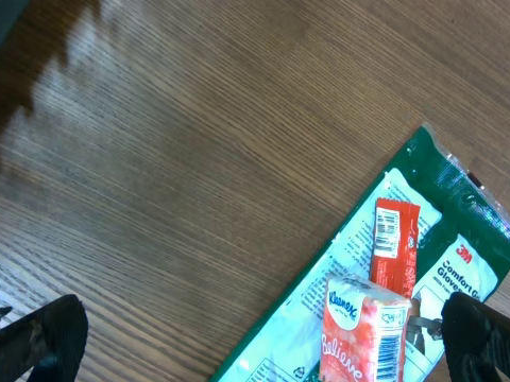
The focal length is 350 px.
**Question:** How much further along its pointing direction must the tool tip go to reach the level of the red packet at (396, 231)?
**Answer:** Close to 12.7 cm.

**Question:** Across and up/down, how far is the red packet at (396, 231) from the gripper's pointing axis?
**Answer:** It's 8.9 cm right and 5.5 cm down.

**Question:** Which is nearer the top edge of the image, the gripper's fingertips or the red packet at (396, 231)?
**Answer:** The red packet at (396, 231) is nearer the top of the image than the gripper's fingertips.

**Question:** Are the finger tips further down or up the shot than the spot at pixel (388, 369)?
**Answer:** In the shot, the finger tips appear further up.

